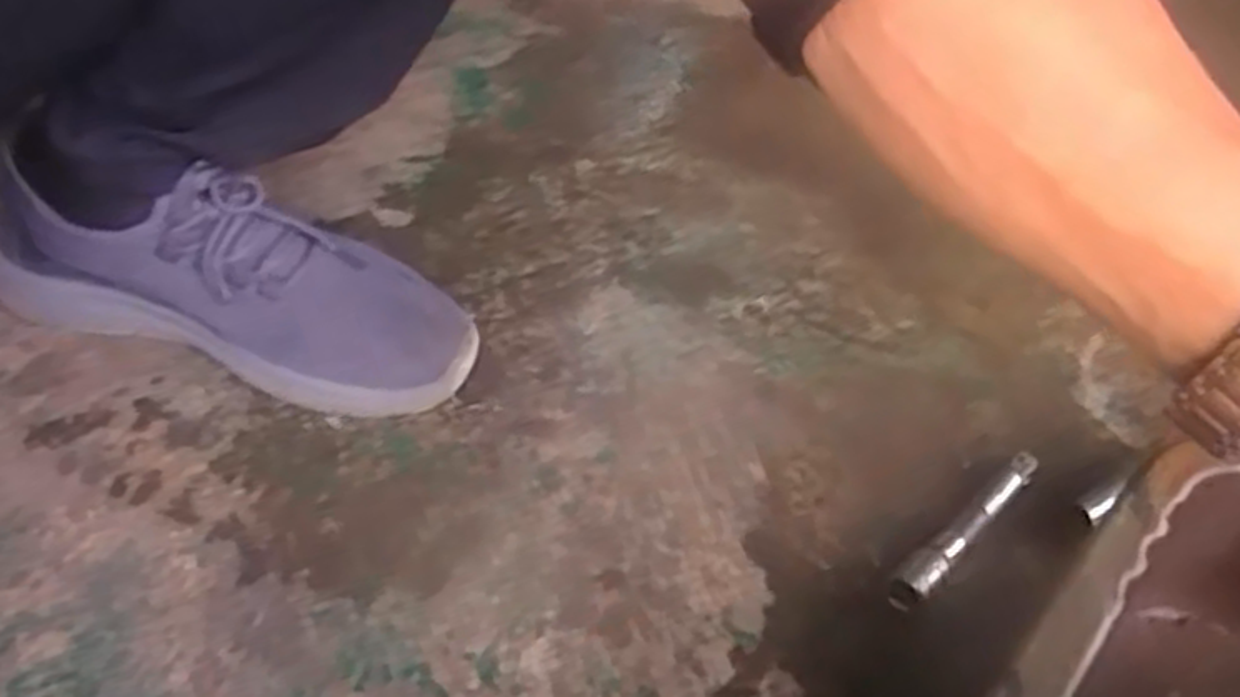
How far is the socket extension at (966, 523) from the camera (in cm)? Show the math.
Edge pixels: (890, 603), (1036, 457)
Physical size ≈ 10.3 cm
Size in pixels = √((1036 - 890)² + (603 - 457)²) = 206 px
Focal length ≈ 1090 px
Distance = focal length · physical size / size in pixels = 1090 · 10.3 / 206 = 54.5 cm
